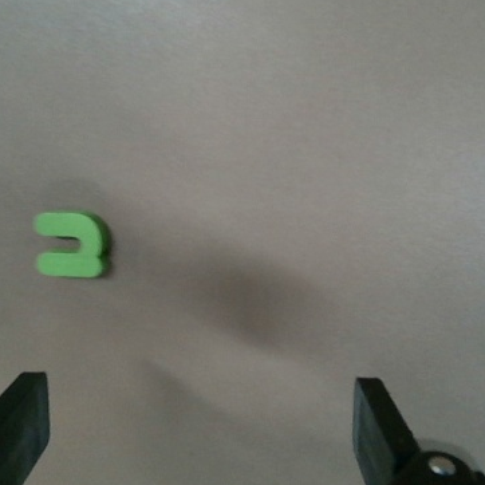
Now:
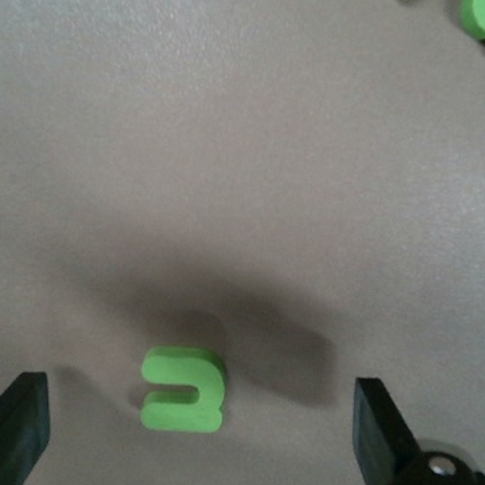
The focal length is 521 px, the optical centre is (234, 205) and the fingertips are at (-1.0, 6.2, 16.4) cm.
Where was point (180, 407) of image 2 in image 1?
[66, 256]
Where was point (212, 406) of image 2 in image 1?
[91, 255]
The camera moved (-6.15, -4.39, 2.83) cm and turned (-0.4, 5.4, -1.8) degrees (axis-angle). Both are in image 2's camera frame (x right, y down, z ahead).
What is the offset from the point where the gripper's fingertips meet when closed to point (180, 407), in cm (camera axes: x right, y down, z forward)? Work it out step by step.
Same point in image 1: (66, 256)
Lens distortion: small
With the camera's turn undone = (66, 256) rotated by (0.4, -5.4, 1.8) degrees = (9, 248)
Parallax in x = 9 - 180 = -171 px
Pixels from centre = 9 - 234 = -225 px
Depth = (focal length × move right - pixels from centre × move ahead) / parallax = (521 × (-6.15) - (-225) × 2.83) / (-171) = (-3204.15 - (-636.75)) / (-171) = -2567.4 / (-171) = 15.0 cm
Right of the camera = (x - centre x) × depth / focal length = (180 - 234) × 15.0 / 521 = -1.6 cm
Down from the camera = (y - centre y) × depth / focal length = (407 - 205) × 15.0 / 521 = 5.8 cm
Offset = (right, down, depth) - fingertips = (-1.6, 5.8, 15.0) - (-1.0, 6.2, 16.4) = (-0.6, -0.4, -1.4) cm
If I closed now, would that point be between the fingertips? yes
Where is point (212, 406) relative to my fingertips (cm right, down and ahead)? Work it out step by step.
Same point in image 1: (91, 255)
Lens distortion: small
With the camera's turn undone = (91, 255) rotated by (0.4, -5.4, 1.8) degrees = (35, 247)
Parallax in x = 35 - 212 = -177 px
Pixels from centre = 35 - 234 = -199 px
Depth = (focal length × move right - pixels from centre × move ahead) / parallax = (521 × (-6.15) - (-199) × 2.83) / (-177) = (-3204.15 - (-563.17)) / (-177) = -2640.98 / (-177) = 14.9 cm
Right of the camera = (x - centre x) × depth / focal length = (212 - 234) × 14.9 / 521 = -0.6 cm
Down from the camera = (y - centre y) × depth / focal length = (406 - 205) × 14.9 / 521 = 5.7 cm
Offset = (right, down, depth) - fingertips = (-0.6, 5.7, 14.9) - (-1.0, 6.2, 16.4) = (0.4, -0.5, -1.5) cm
If I closed now, would that point be between the fingertips? yes
